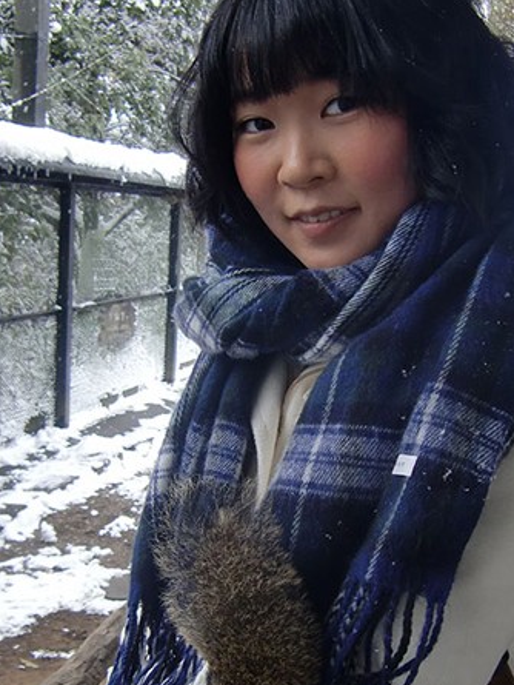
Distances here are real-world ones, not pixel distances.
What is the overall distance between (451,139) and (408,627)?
63 cm

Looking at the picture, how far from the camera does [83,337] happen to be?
9.12m

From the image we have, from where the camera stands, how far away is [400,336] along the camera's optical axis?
1.11m

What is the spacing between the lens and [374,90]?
1.19 m

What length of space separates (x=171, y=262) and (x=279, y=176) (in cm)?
1007

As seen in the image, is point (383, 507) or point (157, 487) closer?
point (383, 507)

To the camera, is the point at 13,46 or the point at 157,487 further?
the point at 13,46

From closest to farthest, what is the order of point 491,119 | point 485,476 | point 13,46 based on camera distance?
point 485,476
point 491,119
point 13,46

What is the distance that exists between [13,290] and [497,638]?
7.27 m

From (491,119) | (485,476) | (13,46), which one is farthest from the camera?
(13,46)

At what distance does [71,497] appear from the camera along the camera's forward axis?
6420 millimetres

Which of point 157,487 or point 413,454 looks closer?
point 413,454

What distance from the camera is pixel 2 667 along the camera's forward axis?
400 centimetres

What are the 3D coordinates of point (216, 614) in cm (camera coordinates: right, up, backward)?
(-5, -34, -106)

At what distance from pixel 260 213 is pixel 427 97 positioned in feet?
0.96

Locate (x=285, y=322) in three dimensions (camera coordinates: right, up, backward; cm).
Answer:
(4, 3, -122)

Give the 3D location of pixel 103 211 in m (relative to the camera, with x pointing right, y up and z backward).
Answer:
(-1.63, 1.37, -9.49)

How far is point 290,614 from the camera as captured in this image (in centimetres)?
103

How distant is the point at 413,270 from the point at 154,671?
717 mm

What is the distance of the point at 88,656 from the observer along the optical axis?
2438mm

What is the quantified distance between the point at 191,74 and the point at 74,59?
10736mm

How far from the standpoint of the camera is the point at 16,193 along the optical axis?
782 cm

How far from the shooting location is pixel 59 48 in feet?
37.5
